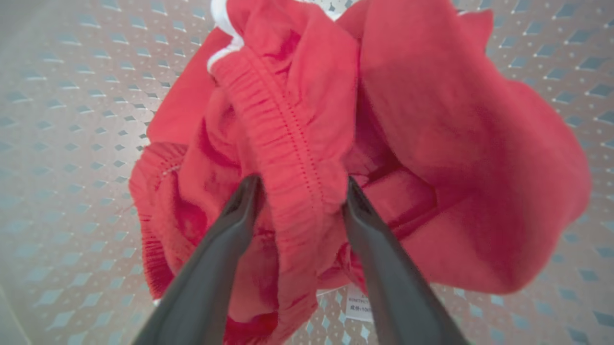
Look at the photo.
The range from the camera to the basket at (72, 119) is 12.0 centimetres.
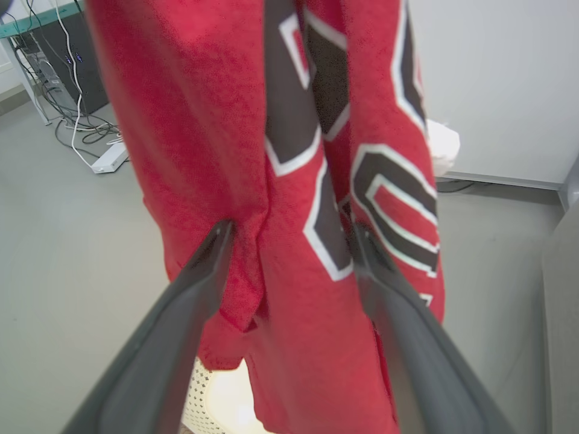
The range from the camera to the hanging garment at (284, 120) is 8.2 centimetres.
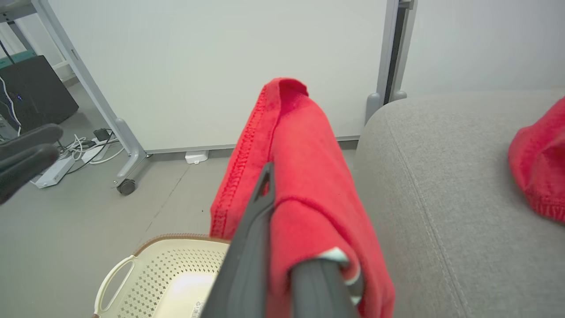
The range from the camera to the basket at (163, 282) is 51.4 centimetres.
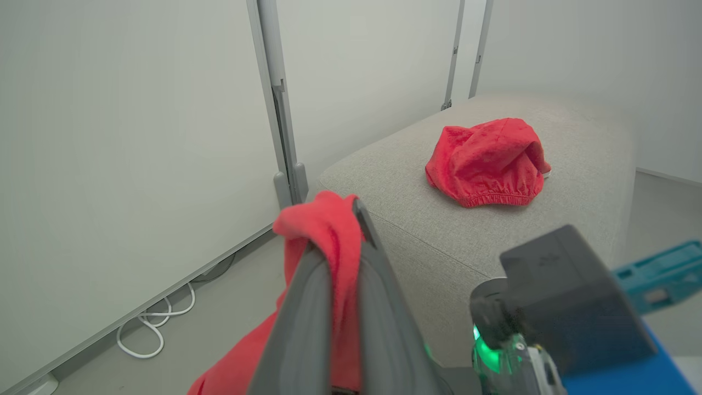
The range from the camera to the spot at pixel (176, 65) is 52.6 centimetres.
